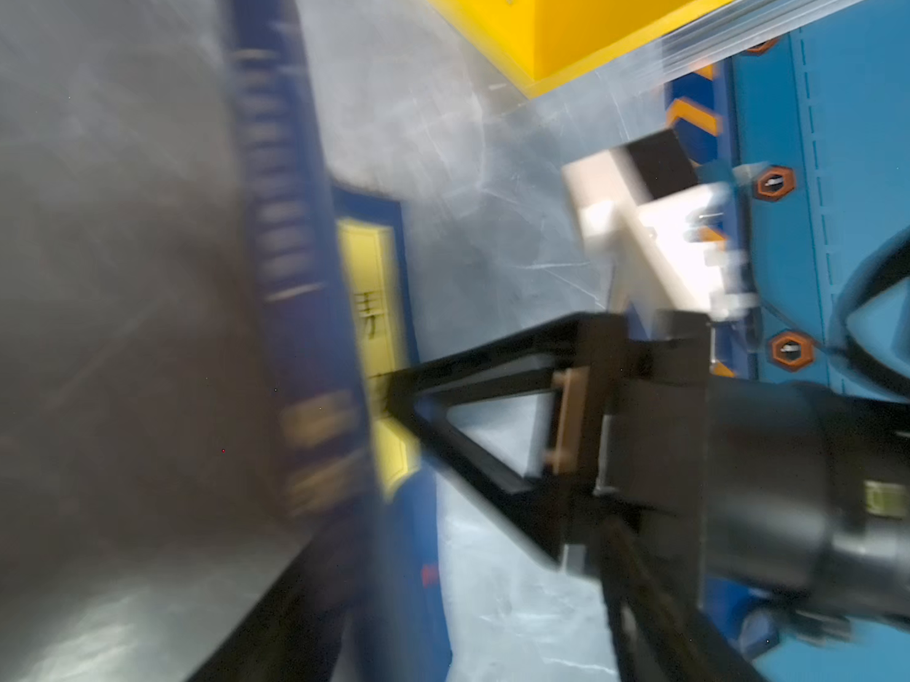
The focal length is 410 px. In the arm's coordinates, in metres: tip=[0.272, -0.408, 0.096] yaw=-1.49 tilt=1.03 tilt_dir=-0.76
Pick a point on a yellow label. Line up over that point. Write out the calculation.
Yellow label: pixel (366, 240)
Spot straight below the gripper: (294, 488)
Offset right in the image ≈ 0.025 m
Offset up in the image ≈ 0.087 m
Image right, in the arm's axes = (cos(yaw), sin(yaw)) = (cos(-1.49), sin(-1.49)) = (0.081, -0.997)
Image up, in the arm's axes = (-sin(yaw), cos(yaw)) = (0.997, 0.081)
Move = offset right * image right + offset up * image up = 0.025 * (0.081, -0.997) + 0.087 * (0.997, 0.081) = (0.089, -0.018) m
Target = tip + move = (0.272, -0.408) + (0.089, -0.018) = (0.361, -0.426) m
Distance to move = sqrt(0.089^2 + (-0.018)^2) = 0.091 m
Lined up before the move (within 0.02 m)? 0.091 >= 0.02, so no
